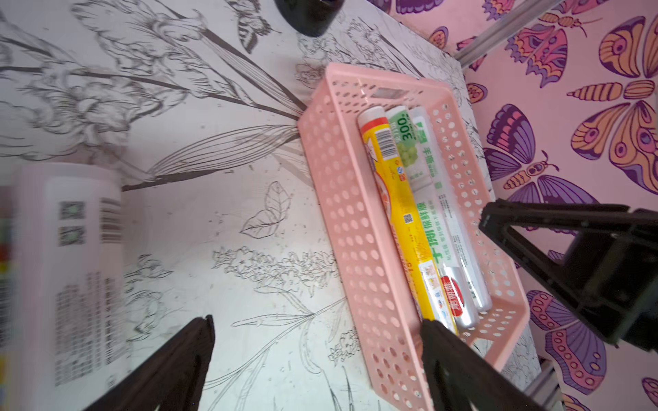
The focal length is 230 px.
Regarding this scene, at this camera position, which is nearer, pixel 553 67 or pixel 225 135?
pixel 225 135

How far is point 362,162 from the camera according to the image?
0.324 m

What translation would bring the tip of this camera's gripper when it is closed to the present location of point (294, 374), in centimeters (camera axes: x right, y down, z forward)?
(-2.1, 10.2, 12.1)

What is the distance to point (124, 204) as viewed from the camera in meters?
0.179

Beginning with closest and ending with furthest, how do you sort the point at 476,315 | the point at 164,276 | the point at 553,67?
the point at 164,276 → the point at 476,315 → the point at 553,67

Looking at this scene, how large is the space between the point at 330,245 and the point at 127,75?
0.244 meters

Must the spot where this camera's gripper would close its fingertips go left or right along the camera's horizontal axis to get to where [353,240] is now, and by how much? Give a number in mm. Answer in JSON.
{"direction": "right", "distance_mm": 36}

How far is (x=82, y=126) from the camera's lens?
176mm

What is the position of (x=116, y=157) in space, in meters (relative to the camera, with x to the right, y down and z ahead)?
(-0.160, -0.033, 0.183)

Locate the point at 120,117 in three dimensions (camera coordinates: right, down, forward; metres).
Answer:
(-0.163, -0.065, 0.190)

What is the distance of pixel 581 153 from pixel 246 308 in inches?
26.59

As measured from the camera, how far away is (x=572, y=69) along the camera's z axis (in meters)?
0.473

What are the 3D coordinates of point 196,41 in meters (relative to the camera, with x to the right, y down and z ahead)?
(-0.126, -0.156, 0.240)

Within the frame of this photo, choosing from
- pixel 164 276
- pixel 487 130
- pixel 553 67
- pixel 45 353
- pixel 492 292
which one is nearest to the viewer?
pixel 45 353

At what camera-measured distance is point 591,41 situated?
0.453 m

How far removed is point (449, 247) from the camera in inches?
12.03

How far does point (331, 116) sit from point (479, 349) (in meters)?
0.324

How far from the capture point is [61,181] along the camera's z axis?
134mm

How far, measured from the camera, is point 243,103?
0.252 m

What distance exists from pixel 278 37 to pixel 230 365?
34.7cm

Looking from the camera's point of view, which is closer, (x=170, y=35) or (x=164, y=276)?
(x=164, y=276)

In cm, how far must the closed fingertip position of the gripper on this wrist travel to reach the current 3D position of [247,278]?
13.7

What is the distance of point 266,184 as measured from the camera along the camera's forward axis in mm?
244

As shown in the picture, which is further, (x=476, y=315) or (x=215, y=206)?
(x=476, y=315)

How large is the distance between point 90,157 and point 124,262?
7.9cm

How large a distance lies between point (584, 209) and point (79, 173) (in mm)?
297

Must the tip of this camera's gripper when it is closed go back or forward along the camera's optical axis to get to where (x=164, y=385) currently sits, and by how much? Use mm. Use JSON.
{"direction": "back", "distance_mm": 32}
